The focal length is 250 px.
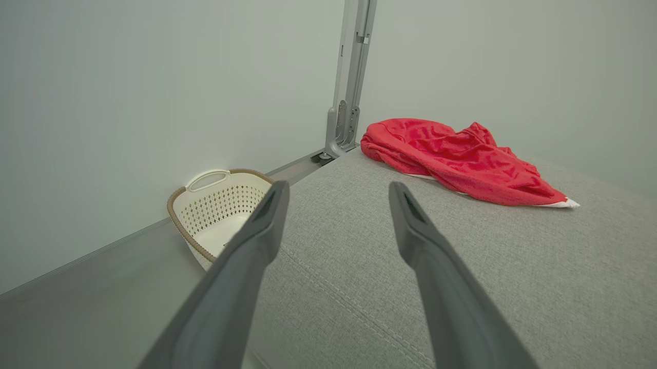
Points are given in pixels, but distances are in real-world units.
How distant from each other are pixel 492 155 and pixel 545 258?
16.3 cm

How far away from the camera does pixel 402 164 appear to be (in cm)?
36.5

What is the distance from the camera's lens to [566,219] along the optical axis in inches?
11.57

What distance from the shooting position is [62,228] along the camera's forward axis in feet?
1.49

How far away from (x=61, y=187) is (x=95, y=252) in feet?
0.61

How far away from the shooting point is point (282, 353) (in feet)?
0.70

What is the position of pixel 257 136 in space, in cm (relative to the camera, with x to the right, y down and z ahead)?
(-20.6, -11.7, 73.3)

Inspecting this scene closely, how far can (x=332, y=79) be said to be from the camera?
0.90 meters

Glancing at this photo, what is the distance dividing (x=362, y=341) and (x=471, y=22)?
0.85m

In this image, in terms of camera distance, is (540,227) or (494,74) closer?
(540,227)

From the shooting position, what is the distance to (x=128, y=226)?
1.802ft

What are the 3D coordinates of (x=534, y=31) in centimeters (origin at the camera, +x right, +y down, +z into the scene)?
(53.1, -37.3, 62.3)

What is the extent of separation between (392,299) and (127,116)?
551 millimetres

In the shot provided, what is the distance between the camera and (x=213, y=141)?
63.0cm

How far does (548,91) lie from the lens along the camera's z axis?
65.1cm

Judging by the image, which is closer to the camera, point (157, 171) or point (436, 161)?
point (436, 161)

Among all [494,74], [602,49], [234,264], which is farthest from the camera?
[494,74]

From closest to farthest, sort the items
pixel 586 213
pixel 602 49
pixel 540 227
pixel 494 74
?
1. pixel 540 227
2. pixel 586 213
3. pixel 602 49
4. pixel 494 74

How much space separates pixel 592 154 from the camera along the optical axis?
25.07 inches

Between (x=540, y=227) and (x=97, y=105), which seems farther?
(x=97, y=105)

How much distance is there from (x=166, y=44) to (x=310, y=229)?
0.46 m

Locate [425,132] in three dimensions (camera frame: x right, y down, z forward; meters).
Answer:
(0.166, -0.074, 0.429)

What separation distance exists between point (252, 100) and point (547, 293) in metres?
0.68
